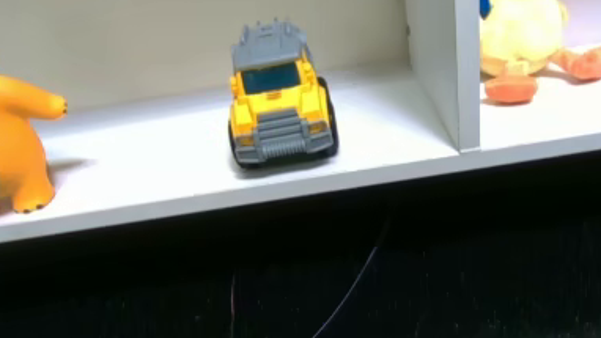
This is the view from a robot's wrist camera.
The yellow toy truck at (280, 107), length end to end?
~0.078 meters
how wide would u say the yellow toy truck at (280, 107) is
~0.053 meters
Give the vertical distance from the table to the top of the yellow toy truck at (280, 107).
~0.170 meters
